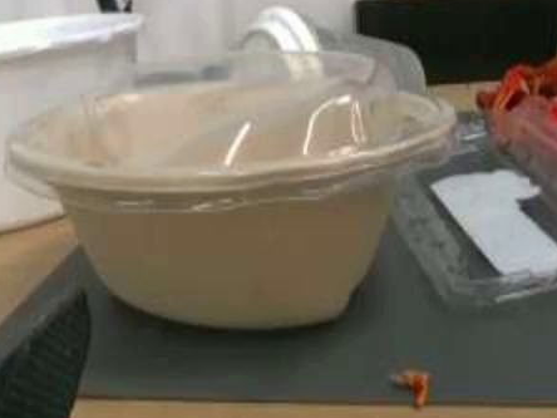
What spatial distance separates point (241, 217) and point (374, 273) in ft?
0.33

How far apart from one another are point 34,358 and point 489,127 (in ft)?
1.27

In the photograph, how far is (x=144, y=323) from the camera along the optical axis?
0.28 m

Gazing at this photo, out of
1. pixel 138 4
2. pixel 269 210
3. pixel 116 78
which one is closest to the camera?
pixel 269 210

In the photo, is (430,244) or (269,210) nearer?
(269,210)

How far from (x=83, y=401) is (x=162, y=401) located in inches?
1.24

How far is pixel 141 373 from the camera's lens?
0.24m

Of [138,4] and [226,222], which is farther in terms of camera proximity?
[138,4]

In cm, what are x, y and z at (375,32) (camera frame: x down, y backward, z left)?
(-14.7, -68.2, -10.8)

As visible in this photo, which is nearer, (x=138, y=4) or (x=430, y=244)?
(x=430, y=244)

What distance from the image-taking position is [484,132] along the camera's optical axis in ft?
1.41

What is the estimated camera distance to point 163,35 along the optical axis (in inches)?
33.14

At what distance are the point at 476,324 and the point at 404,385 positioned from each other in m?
0.05

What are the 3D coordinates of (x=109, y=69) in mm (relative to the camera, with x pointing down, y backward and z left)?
(-70, -416, 114)

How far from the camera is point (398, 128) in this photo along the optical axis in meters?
0.26

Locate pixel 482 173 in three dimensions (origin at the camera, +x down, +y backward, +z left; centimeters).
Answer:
(-1.6, -38.2, -12.8)

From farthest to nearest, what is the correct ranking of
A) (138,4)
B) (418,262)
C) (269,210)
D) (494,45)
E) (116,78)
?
(138,4)
(494,45)
(116,78)
(418,262)
(269,210)

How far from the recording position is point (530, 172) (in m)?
0.36

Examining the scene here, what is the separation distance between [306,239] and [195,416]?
63mm

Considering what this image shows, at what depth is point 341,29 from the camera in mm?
770

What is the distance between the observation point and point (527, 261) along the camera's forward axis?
28.2 cm

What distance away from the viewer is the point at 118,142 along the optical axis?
0.31 m

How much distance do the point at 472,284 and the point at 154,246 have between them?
13.0cm
